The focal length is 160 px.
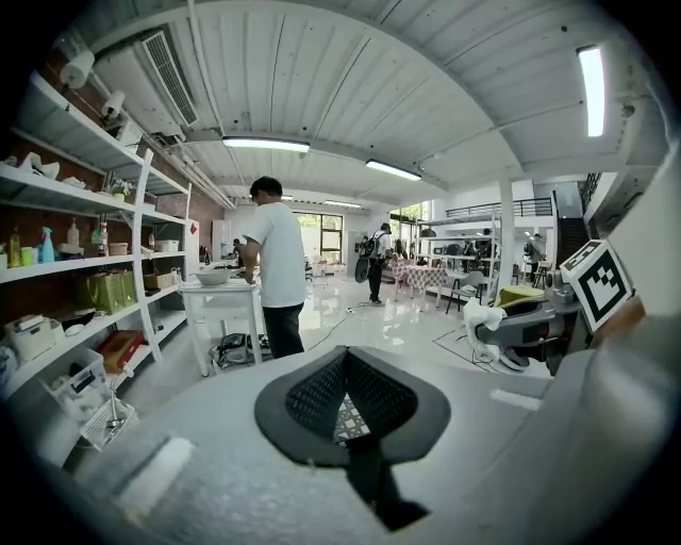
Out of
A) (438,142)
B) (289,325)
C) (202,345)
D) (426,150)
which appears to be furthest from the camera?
(426,150)

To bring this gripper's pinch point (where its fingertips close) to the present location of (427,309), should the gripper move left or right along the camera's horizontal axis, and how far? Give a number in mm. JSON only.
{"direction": "right", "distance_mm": 1580}

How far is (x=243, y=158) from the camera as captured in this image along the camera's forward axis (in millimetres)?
2547

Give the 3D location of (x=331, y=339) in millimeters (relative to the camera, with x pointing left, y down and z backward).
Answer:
(131, 831, -1803)

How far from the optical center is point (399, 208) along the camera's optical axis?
4872mm

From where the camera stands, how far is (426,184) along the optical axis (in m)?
3.57

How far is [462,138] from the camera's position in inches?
67.28

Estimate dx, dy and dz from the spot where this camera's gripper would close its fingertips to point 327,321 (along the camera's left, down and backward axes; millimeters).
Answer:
(231, 723, -2153)

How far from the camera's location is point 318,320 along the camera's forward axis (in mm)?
2278

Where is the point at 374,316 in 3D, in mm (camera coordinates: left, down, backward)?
(-503, 770, -2488)

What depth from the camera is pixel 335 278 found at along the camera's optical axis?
18.758 ft

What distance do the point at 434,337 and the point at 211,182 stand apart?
191.64 inches

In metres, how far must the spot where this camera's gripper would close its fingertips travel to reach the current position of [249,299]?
1.19

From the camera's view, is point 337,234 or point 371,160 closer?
point 371,160

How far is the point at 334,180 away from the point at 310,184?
69.4 centimetres

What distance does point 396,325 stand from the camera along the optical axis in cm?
218.2

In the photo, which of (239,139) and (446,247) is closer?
(239,139)

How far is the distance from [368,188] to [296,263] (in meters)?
4.24

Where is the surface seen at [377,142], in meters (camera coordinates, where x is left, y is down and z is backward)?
(-0.574, -2.104, -2.237)

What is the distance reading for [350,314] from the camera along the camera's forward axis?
8.416 feet

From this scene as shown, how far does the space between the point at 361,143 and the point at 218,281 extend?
2843 mm

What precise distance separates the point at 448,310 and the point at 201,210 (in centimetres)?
576.8

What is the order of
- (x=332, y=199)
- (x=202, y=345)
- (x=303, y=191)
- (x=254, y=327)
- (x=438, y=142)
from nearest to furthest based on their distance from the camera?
(x=254, y=327), (x=202, y=345), (x=438, y=142), (x=303, y=191), (x=332, y=199)

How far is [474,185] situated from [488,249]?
64.18 inches

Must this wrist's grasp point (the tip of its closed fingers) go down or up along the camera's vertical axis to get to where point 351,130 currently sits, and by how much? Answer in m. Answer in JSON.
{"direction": "up", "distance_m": 2.149}

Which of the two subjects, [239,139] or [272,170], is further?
[272,170]

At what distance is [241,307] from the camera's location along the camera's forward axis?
1149mm
